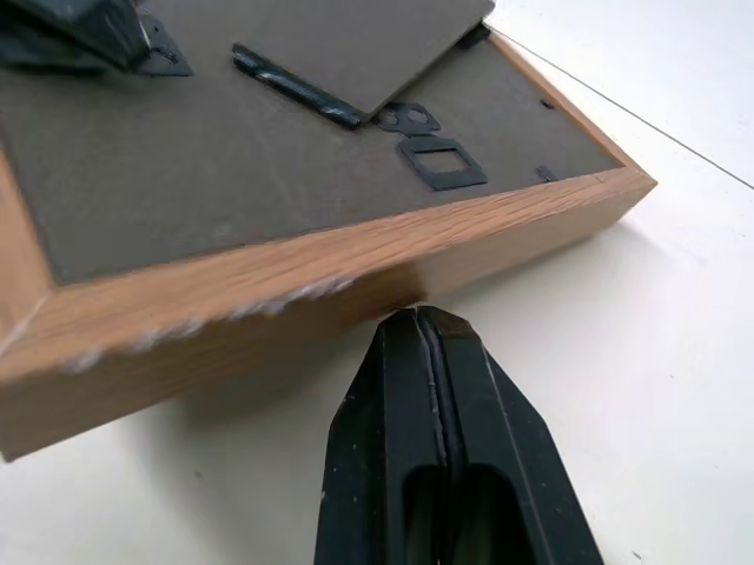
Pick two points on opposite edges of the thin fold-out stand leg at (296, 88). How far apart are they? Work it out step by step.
Real size ≈ 3.4 cm
Edge pixels: (233, 53), (362, 124)
Apparent size = √((362 − 233)² + (124 − 53)²) = 147 px
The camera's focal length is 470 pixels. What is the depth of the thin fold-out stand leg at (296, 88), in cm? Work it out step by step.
Depth = focal length × real size / apparent size = 470 × 3.4 / 147 = 10.9 cm
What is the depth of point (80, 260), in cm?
6.3
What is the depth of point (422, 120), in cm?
12.9
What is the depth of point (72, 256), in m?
0.063
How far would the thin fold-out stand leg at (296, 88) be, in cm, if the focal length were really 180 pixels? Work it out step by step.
Depth = focal length × real size / apparent size = 180 × 3.4 / 147 = 4.2 cm
